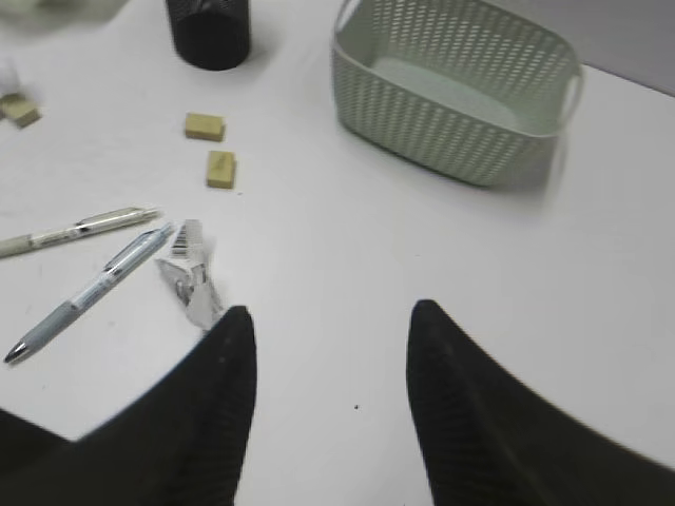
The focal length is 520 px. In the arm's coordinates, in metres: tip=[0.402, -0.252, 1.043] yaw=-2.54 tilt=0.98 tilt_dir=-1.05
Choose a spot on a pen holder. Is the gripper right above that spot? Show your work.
Pen holder: pixel (209, 28)
Going straight down, the gripper lands at: (285, 476)
Error right in the image ≈ -0.082 m
Error up in the image ≈ 0.363 m
Image right, in the arm's axes = (cos(yaw), sin(yaw)) = (cos(-2.54), sin(-2.54)) = (-0.824, -0.566)
Image up, in the arm's axes = (-sin(yaw), cos(yaw)) = (0.566, -0.824)
Move = error right · image right + error up · image up = -0.082 · (-0.824, -0.566) + 0.363 · (0.566, -0.824) = (0.273, -0.253) m
New position = tip + move = (0.402, -0.252) + (0.273, -0.253) = (0.675, -0.505) m
Distance to move = √(0.273² + (-0.253)²) = 0.372 m
Lined up (within 0.02 m)? 0.372 ≥ 0.02, so no
